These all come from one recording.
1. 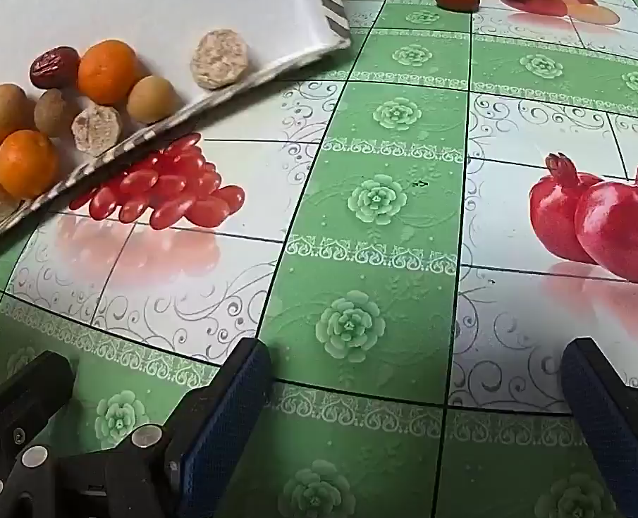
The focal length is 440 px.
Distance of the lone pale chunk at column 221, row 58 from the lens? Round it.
7 inches
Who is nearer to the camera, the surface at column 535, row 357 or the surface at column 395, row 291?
the surface at column 535, row 357
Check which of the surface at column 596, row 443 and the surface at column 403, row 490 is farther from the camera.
the surface at column 403, row 490
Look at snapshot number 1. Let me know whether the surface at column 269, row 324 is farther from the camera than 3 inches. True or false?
true
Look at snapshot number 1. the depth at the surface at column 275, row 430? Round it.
5 inches
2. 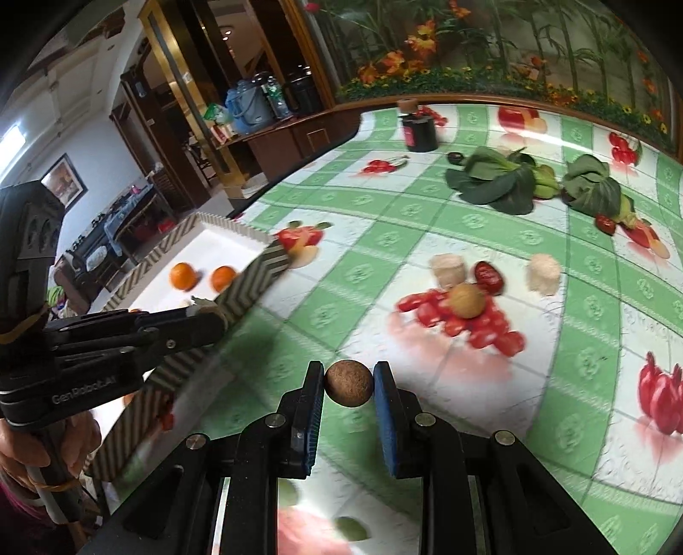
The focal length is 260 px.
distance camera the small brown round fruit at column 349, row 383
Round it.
4 inches
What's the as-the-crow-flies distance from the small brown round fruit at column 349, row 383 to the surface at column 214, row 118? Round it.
81 inches
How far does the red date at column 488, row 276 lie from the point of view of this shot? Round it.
6 inches
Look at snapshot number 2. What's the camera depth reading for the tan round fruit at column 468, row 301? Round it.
6 inches
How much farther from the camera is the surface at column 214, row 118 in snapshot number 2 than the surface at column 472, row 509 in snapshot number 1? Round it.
50 inches
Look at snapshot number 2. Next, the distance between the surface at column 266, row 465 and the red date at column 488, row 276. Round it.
7 inches
